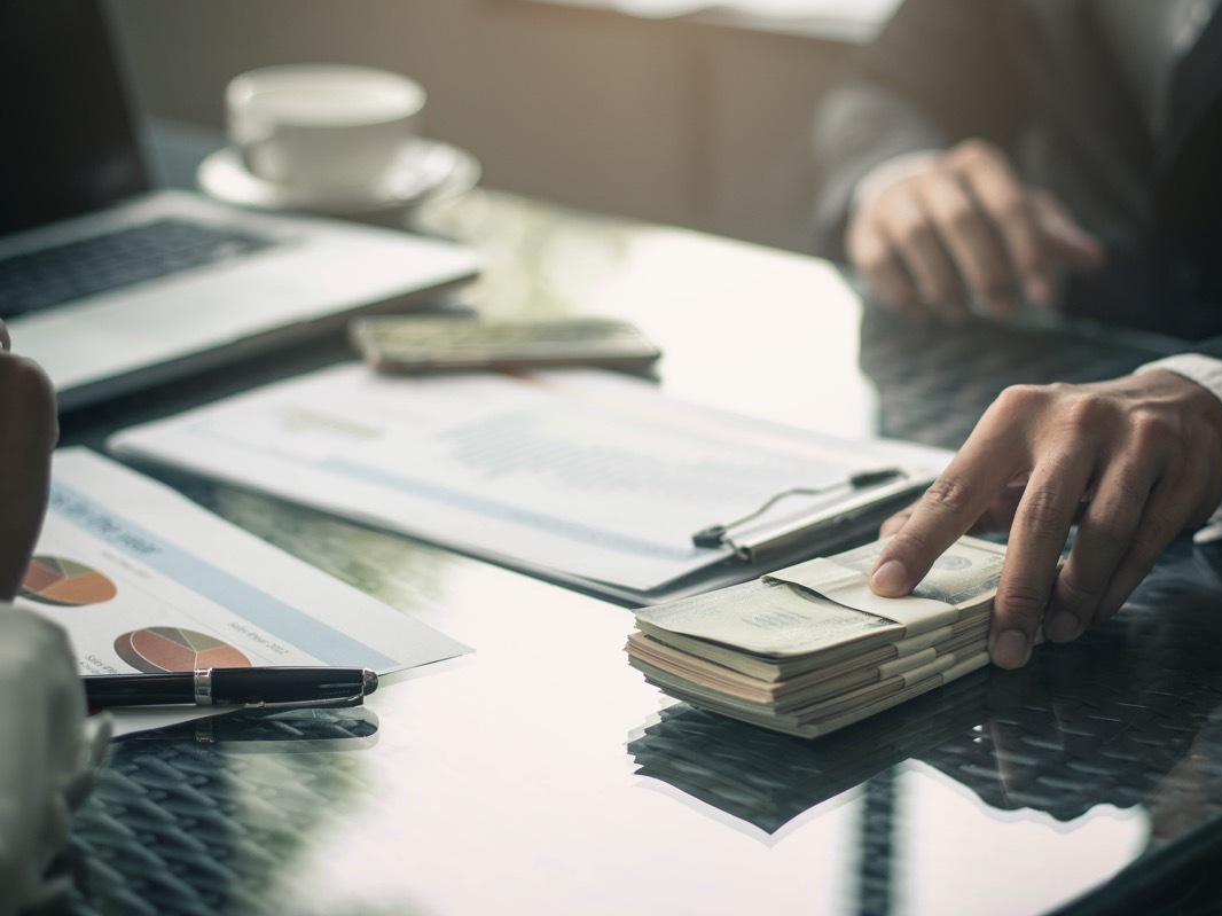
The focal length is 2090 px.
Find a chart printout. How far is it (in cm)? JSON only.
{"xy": [193, 589], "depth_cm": 73.4}
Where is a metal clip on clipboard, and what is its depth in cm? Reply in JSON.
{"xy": [813, 518], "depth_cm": 77.0}
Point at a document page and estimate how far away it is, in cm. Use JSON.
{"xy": [516, 460], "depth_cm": 84.8}
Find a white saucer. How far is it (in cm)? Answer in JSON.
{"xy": [385, 194], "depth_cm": 120.9}
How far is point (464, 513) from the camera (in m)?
0.800
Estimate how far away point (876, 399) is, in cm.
92.9
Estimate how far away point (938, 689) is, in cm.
67.8
